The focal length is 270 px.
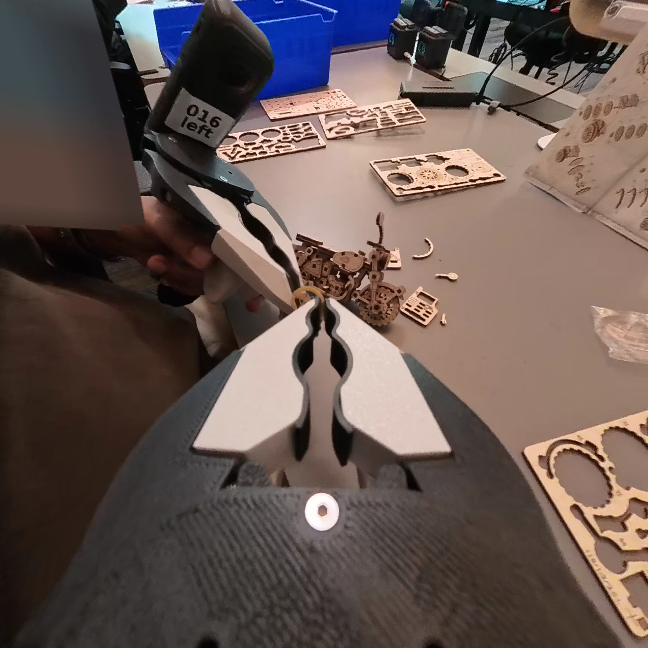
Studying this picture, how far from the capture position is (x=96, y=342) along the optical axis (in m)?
0.19

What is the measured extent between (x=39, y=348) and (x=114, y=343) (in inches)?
1.63

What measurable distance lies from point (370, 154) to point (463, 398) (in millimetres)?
379

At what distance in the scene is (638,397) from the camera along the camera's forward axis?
0.676 feet

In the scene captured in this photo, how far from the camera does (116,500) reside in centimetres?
5.5

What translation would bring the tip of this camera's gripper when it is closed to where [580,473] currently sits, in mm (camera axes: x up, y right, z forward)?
(-113, 169, 26)

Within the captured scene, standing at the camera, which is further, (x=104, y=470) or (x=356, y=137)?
(x=356, y=137)

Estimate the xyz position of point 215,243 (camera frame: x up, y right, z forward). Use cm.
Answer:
(4.7, -6.4, 16.0)

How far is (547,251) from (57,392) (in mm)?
435

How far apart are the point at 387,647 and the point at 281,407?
4.8 centimetres

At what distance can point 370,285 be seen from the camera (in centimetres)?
22.8

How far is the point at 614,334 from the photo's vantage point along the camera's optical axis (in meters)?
0.23

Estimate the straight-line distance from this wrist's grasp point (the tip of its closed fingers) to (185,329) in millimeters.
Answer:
159

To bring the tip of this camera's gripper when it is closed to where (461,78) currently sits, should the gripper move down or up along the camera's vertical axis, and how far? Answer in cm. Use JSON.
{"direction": "up", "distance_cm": 51.6}

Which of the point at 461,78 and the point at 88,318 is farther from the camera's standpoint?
the point at 461,78

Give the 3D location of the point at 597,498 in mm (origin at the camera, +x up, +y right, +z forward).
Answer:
(-110, 172, 171)

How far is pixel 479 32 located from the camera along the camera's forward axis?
1791mm

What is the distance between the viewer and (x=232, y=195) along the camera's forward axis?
0.20 meters

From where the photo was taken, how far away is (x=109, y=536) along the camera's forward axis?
50 mm

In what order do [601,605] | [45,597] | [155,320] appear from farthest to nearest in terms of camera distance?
[155,320], [601,605], [45,597]

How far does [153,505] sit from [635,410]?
303mm

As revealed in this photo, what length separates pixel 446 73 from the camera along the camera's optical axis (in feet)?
2.01

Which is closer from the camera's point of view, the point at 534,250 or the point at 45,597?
the point at 45,597

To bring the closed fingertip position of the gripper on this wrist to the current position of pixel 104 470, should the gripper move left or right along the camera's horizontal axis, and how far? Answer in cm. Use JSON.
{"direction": "left", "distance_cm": 12.2}

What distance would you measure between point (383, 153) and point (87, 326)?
0.43 m

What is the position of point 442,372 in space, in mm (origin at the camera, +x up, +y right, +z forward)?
(-39, 96, 220)

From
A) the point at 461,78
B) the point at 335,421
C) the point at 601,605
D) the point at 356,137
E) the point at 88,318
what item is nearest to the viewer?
the point at 335,421
